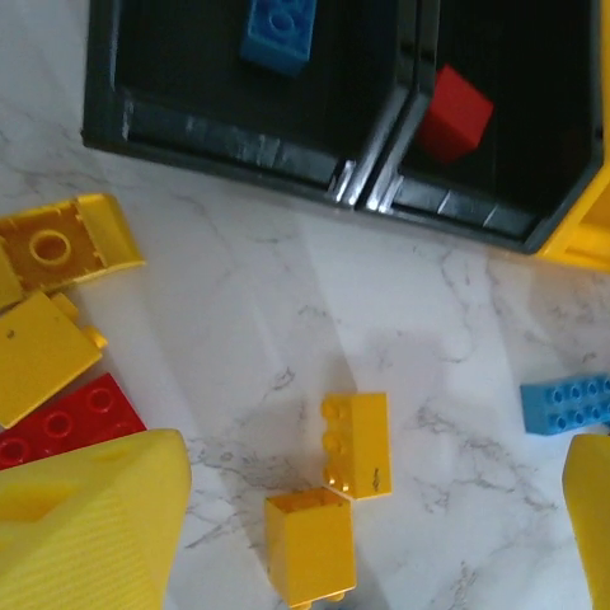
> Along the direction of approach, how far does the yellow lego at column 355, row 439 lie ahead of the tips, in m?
The yellow lego at column 355, row 439 is 0.101 metres ahead.
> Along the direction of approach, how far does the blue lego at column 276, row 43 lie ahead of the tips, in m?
The blue lego at column 276, row 43 is 0.203 metres ahead.
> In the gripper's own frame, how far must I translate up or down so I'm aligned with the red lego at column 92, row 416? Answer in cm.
In the gripper frame, the vertical correction needed to align with the red lego at column 92, row 416 is 6.0 centimetres down.
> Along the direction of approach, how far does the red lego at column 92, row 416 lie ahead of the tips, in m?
The red lego at column 92, row 416 is 0.075 metres ahead.
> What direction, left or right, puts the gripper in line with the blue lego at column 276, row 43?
Left!
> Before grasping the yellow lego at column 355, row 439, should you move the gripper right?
Nope.
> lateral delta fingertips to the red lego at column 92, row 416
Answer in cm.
From here, 11.1 centimetres left.
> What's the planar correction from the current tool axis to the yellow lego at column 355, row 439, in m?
The gripper should go 0.011 metres left and 0.096 metres down.
